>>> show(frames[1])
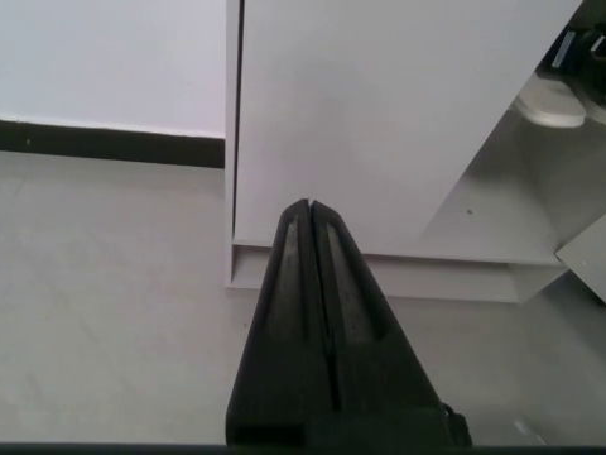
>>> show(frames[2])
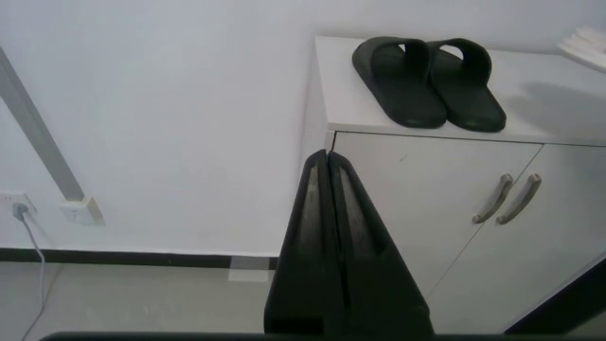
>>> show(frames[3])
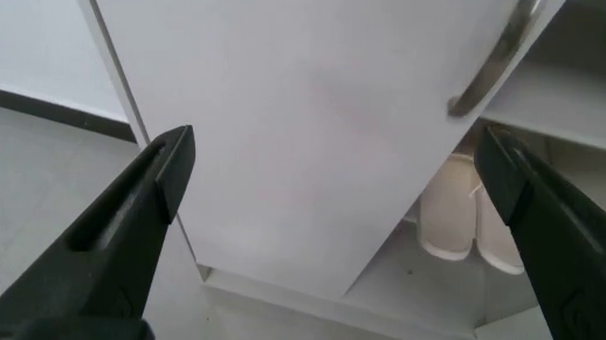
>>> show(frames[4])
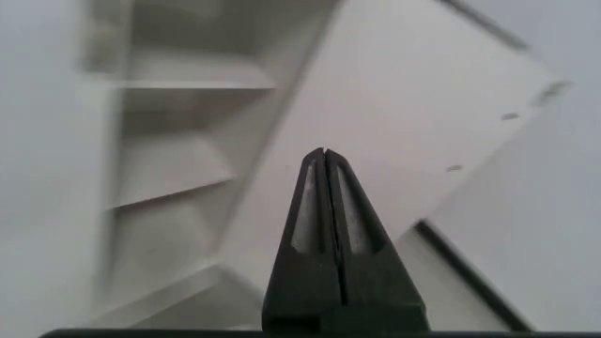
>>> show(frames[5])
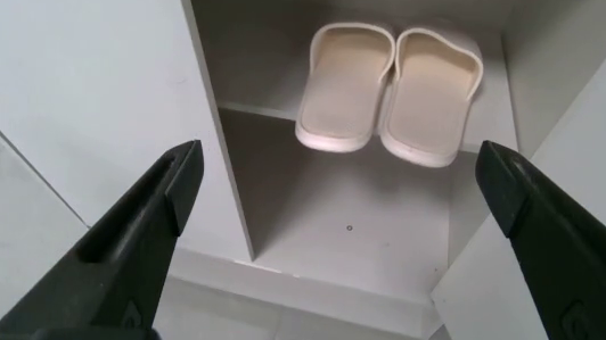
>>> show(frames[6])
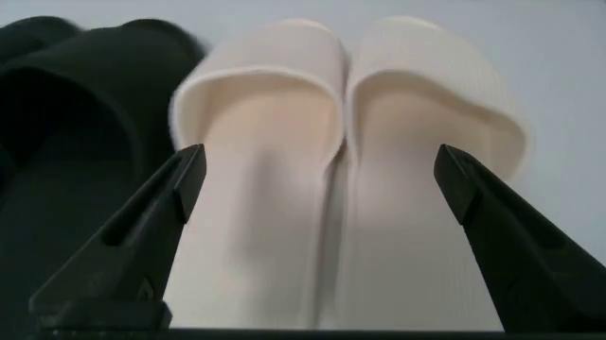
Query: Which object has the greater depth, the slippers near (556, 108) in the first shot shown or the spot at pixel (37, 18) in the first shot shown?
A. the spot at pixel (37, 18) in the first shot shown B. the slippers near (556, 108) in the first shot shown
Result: A. the spot at pixel (37, 18) in the first shot shown
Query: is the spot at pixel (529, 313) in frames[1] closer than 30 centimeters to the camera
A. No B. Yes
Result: A. No
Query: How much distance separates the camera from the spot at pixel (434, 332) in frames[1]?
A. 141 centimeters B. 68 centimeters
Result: B. 68 centimeters
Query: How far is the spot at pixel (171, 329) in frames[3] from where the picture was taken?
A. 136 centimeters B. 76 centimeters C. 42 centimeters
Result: B. 76 centimeters
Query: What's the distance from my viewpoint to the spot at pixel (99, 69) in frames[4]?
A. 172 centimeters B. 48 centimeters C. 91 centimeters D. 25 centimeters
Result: D. 25 centimeters
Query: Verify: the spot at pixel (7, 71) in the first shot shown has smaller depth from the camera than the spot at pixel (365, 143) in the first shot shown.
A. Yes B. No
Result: B. No
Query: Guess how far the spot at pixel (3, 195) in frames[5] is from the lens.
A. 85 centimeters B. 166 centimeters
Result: A. 85 centimeters
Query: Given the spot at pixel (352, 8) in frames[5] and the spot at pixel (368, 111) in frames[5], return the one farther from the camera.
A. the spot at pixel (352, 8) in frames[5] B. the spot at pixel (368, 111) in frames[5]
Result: A. the spot at pixel (352, 8) in frames[5]
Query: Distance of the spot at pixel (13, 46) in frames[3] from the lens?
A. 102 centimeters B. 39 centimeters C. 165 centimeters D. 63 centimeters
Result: D. 63 centimeters
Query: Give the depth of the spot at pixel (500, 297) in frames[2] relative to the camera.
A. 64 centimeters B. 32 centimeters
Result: A. 64 centimeters
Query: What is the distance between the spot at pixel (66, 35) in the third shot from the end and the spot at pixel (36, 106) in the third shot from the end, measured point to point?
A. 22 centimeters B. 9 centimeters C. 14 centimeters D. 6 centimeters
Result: D. 6 centimeters
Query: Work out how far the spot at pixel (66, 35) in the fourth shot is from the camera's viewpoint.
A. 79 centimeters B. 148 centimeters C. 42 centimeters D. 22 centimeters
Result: D. 22 centimeters
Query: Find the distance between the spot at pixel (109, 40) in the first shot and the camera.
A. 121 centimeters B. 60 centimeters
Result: B. 60 centimeters
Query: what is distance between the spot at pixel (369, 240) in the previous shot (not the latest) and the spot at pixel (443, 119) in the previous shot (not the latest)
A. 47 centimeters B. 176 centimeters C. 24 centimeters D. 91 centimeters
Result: C. 24 centimeters
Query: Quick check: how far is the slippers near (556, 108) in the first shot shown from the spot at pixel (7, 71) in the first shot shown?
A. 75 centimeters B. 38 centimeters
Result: A. 75 centimeters
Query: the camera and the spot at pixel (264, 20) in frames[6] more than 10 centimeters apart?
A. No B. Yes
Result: B. Yes
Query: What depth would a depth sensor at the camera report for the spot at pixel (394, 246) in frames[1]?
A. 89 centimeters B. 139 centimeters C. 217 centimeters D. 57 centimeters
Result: D. 57 centimeters
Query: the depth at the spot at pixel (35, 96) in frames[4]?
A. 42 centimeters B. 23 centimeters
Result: B. 23 centimeters
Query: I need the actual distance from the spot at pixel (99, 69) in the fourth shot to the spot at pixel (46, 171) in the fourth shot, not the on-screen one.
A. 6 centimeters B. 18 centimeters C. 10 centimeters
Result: C. 10 centimeters
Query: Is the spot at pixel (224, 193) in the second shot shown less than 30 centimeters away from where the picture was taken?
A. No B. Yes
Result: A. No
